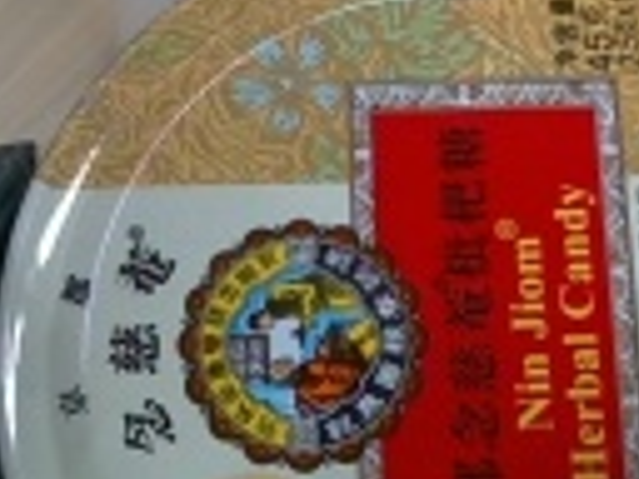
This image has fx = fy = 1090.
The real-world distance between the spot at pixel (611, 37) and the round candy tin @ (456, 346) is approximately three centimetres.
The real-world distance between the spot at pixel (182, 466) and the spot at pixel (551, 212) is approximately three centimetres.
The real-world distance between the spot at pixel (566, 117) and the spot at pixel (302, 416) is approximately three centimetres.
